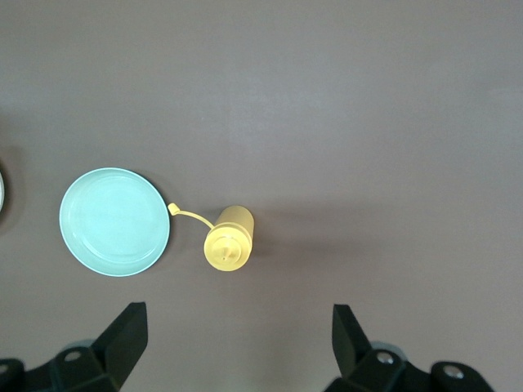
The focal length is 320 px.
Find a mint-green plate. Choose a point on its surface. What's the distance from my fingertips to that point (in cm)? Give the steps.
Where the fingertips would meet: pixel (242, 312), depth ≈ 16.4 cm
Mint-green plate: pixel (113, 212), depth ≈ 57.4 cm
Ahead = object depth - fingertip depth = 57.4 - 16.4 = 41.0 cm
Right of the fingertips ≈ -26.3 cm
Down from the fingertips ≈ -3.2 cm
Total distance = √(ahead² + right² + down²) = √(41.0² + (-26.3)² + (-3.2)²) = 48.8 cm
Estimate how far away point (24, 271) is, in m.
0.606
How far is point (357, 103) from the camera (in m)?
0.538
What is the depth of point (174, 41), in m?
0.533
